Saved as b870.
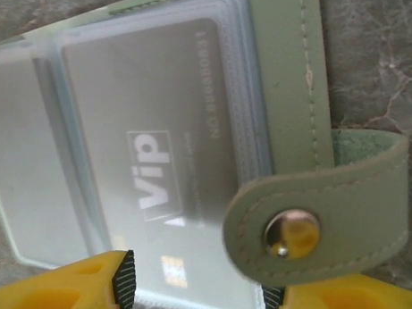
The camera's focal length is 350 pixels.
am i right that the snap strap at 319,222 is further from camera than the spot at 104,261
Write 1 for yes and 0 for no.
0
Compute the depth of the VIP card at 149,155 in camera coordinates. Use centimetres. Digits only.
10.2
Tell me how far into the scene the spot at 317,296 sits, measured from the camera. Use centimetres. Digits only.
6.9
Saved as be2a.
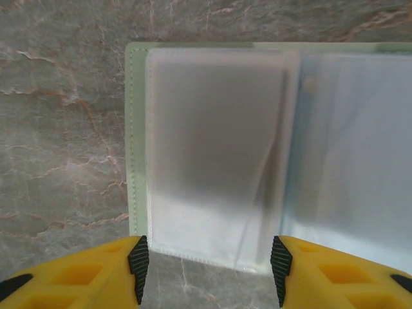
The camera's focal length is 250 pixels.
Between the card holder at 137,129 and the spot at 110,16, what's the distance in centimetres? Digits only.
5.3
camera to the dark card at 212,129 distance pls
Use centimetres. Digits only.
10.7
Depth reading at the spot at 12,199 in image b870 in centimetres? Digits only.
14.8
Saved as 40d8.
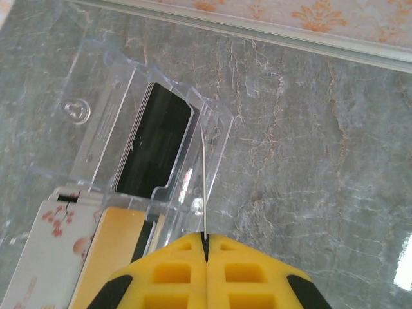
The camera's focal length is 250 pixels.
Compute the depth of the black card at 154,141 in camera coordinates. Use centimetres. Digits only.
19.6
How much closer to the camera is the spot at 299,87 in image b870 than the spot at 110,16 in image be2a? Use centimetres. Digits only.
3.2
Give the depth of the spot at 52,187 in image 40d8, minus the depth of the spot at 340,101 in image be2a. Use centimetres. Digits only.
17.6
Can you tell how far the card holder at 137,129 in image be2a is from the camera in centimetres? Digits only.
12.6
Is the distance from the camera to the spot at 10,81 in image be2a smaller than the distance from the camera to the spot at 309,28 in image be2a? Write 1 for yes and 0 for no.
0
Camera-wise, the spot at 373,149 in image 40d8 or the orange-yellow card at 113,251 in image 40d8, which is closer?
orange-yellow card at 113,251 in image 40d8
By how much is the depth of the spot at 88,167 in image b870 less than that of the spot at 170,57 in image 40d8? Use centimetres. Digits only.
15.8
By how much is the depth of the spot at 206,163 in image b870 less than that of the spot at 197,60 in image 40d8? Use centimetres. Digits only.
17.3
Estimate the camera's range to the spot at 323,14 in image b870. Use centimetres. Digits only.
7.7
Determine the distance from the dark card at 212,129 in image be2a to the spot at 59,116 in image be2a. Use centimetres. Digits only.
8.9
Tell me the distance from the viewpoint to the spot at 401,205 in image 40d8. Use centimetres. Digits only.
20.2
